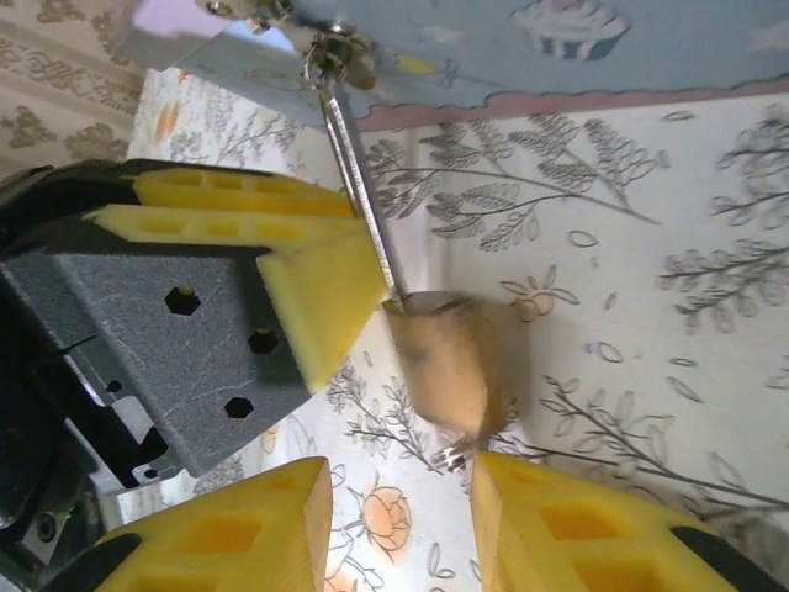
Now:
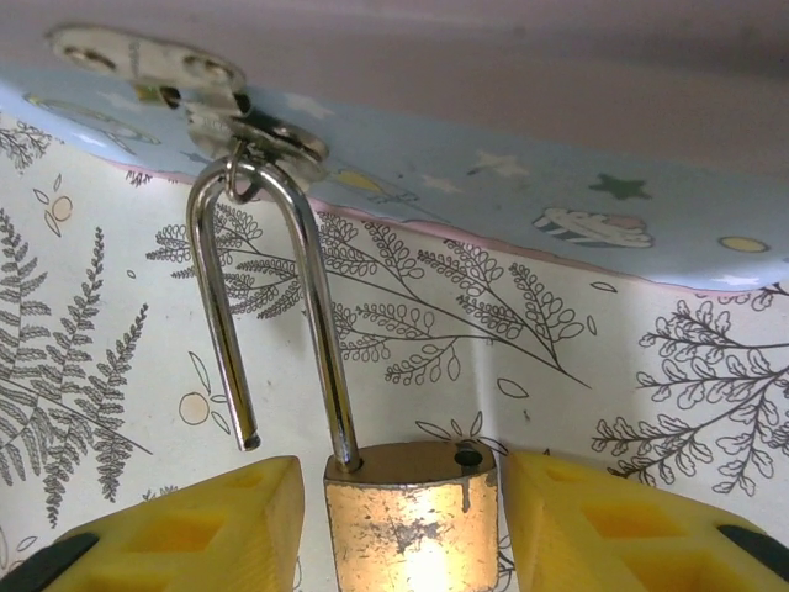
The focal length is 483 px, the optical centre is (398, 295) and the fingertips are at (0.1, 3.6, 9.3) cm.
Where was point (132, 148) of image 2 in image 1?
[310, 102]
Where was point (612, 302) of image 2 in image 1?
[687, 130]
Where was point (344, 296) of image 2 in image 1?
[454, 187]
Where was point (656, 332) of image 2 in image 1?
[738, 149]
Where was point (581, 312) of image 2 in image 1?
[653, 149]
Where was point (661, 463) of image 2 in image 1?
[739, 293]
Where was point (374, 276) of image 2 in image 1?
[475, 165]
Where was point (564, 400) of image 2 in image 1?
[632, 241]
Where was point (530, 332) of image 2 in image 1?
[602, 181]
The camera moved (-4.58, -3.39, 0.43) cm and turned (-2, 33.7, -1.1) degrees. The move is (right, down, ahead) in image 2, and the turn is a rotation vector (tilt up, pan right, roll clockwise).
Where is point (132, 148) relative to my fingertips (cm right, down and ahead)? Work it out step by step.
In image 1: (310, 102)
Lens distortion: small
Corrected for the turn = (310, 102) rotated by (2, -33.7, 1.1) degrees = (-68, 0)
Disparity in x = -68 - 132 = -200 px
Pixels from centre = -68 - 398 = -466 px
Depth = (focal length × move right - pixels from centre × move ahead) / disparity = (483 × (-4.58) - (-466) × 0.43) / (-200) = (-2212.14 - (-200.38)) / (-200) = -2011.76 / (-200) = 10.1 cm
Right of the camera = (x - centre x) × depth / focal length = (132 - 398) × 10.1 / 483 = -5.6 cm
Down from the camera = (y - centre y) × depth / focal length = (148 - 295) × 10.1 / 483 = -3.1 cm
From the fingertips = (right, down, depth) - fingertips = (-5.6, -3.1, 10.1) - (0.1, 3.6, 9.3) = (-5.7, -6.7, 0.8) cm
Would the fingertips close on that exact spot? no
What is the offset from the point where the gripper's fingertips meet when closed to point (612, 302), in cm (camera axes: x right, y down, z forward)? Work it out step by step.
In image 1: (687, 130)
Lens distortion: small
Corrected for the turn = (687, 130) rotated by (2, -33.7, 1.1) degrees = (378, 138)
Disparity in x = 378 - 612 = -234 px
Pixels from centre = 378 - 398 = -20 px
Depth = (focal length × move right - pixels from centre × move ahead) / disparity = (483 × (-4.58) - (-20) × 0.43) / (-234) = (-2212.14 - (-8.6)) / (-234) = -2203.54 / (-234) = 9.4 cm
Right of the camera = (x - centre x) × depth / focal length = (612 - 398) × 9.4 / 483 = 4.2 cm
Down from the camera = (y - centre y) × depth / focal length = (302 - 295) × 9.4 / 483 = 0.1 cm
From the fingertips = (right, down, depth) - fingertips = (4.2, 0.1, 9.4) - (0.1, 3.6, 9.3) = (4.1, -3.5, 0.1) cm
Would the fingertips close on that exact spot? no
